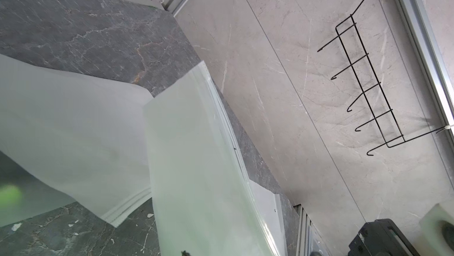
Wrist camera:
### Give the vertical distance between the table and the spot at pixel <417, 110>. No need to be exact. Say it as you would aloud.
forty-two centimetres

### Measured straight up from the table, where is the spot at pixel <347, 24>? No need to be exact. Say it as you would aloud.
thirty-five centimetres

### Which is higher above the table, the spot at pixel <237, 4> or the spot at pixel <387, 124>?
the spot at pixel <387, 124>

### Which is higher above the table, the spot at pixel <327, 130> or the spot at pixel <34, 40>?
the spot at pixel <327, 130>

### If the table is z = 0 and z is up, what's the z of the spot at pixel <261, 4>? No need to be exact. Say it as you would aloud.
twenty centimetres

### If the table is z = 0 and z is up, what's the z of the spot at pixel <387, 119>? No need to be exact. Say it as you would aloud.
thirty-five centimetres

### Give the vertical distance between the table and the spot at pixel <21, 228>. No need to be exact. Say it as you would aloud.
zero centimetres

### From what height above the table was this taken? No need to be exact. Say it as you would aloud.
twenty-seven centimetres

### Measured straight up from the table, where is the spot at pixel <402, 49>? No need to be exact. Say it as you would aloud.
forty-four centimetres

